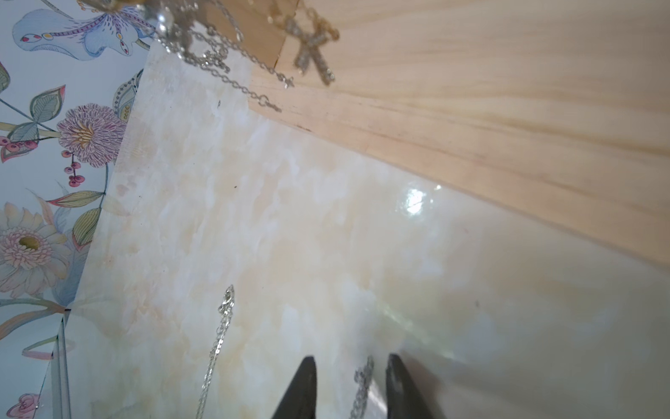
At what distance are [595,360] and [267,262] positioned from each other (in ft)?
0.44

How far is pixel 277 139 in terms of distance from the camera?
17.0 centimetres

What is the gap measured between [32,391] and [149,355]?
50.0 centimetres

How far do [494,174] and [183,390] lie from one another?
0.22 meters

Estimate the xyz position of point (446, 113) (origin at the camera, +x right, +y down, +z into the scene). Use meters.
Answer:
(0.037, -0.030, 0.093)

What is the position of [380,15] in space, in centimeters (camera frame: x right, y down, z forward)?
(2.0, -7.8, 12.3)

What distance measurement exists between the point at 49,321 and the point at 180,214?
0.47m

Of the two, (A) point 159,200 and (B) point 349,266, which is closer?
(B) point 349,266

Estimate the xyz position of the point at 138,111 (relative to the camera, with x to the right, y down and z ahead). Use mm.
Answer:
(-271, -127, 413)

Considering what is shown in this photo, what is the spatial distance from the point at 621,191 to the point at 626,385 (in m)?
0.04

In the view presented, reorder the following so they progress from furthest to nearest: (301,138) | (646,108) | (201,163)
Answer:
(201,163) > (301,138) > (646,108)

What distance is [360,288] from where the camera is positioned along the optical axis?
0.364 feet

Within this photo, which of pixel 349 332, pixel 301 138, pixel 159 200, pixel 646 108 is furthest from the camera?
pixel 159 200

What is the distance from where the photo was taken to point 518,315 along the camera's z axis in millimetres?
74

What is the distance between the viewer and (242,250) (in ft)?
0.57

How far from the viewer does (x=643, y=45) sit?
62mm

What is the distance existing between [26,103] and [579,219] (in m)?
0.62

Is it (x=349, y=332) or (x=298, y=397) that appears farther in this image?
(x=349, y=332)

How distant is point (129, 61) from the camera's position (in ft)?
1.58

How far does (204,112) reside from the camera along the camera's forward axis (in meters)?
0.25

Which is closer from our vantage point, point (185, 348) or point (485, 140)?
point (485, 140)

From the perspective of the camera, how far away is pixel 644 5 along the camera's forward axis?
2.49 inches

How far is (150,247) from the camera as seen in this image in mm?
282
